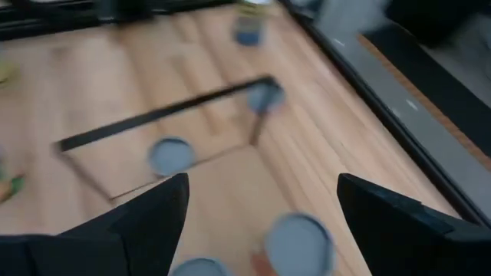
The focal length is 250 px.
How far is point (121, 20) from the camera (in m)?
0.520
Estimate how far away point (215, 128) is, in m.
0.425
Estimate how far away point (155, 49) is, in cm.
50.0
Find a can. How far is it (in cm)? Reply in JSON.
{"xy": [251, 16], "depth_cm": 48.3}
